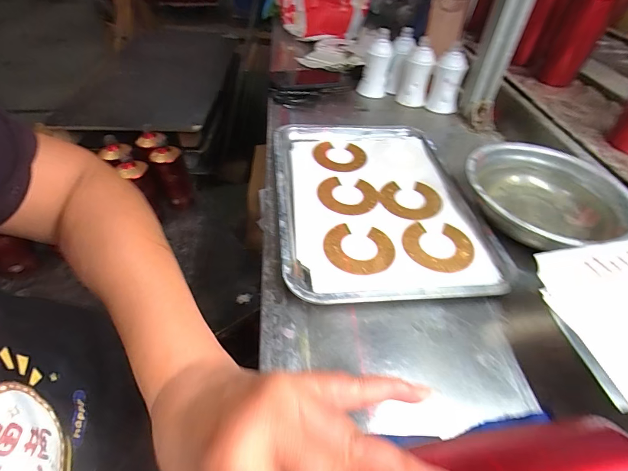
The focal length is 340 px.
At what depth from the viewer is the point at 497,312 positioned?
0.364 m

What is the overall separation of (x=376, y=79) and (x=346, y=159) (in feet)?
0.973

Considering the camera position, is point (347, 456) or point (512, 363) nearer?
point (347, 456)

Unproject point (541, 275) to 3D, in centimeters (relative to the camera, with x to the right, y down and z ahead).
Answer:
(21.5, 3.8, 32.2)

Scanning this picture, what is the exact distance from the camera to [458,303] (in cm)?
36.0

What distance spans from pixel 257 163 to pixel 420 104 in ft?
2.678

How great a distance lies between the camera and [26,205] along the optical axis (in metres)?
0.236

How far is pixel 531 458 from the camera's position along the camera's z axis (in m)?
0.163

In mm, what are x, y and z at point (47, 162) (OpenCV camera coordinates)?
(-195, -54, 250)

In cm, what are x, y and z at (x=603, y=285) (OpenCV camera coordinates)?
(27.4, 4.7, 32.3)

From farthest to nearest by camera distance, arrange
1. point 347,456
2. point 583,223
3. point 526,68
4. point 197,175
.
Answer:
point 197,175, point 526,68, point 583,223, point 347,456

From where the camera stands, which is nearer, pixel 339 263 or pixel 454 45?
pixel 339 263

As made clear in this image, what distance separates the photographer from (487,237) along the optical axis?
0.422 metres

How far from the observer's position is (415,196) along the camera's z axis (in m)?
0.477

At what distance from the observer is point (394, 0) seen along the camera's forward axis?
114.9 cm

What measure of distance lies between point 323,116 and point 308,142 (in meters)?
0.132

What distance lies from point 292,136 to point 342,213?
18.8 cm

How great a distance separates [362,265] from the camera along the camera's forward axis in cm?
38.1

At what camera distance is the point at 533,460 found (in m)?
0.163

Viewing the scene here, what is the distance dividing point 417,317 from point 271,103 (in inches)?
19.75

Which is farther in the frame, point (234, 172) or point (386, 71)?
point (234, 172)

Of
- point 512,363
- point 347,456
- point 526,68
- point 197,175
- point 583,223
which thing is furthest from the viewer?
point 197,175

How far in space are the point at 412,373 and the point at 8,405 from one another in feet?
0.932
